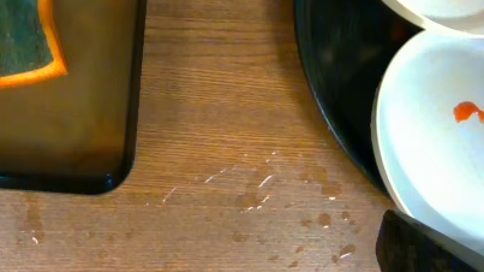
**Question:** Determine if the end effector, advanced 36 cm along its pointing direction, would still be short of the white plate @ (x=480, y=190).
**Answer:** No.

**Question:** Do you need to move left to be aligned with the white plate @ (x=480, y=190)?
**Answer:** No.

